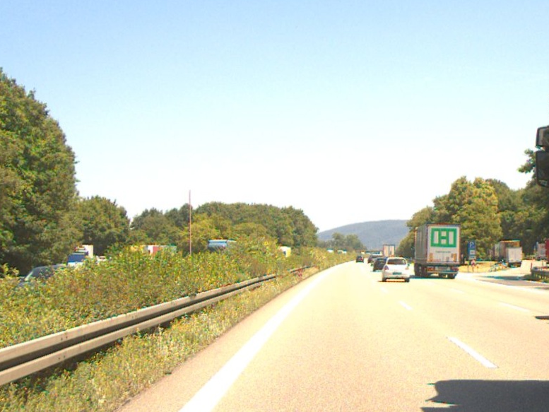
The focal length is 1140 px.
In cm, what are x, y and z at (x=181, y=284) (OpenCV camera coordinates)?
(-179, 146, 2227)

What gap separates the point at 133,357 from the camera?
49.0 feet

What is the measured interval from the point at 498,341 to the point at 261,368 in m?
6.62

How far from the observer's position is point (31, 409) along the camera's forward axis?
10.1 meters

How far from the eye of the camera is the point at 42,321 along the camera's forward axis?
11934 mm

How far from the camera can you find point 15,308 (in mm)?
12523

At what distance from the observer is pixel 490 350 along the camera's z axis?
1874 centimetres

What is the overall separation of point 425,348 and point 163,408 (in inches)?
332

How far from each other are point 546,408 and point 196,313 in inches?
482

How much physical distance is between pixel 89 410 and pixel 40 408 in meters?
1.01

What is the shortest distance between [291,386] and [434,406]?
2.35 m

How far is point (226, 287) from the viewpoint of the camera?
2994 centimetres

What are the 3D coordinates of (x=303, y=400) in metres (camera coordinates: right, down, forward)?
(0.31, 1.98, 12.16)

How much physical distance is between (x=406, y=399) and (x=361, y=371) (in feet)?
9.89

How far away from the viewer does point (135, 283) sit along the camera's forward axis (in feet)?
63.6

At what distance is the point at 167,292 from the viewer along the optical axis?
19.6m

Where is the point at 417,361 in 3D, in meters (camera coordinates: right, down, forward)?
(2.12, 2.20, 16.80)

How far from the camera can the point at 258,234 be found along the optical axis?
5512cm
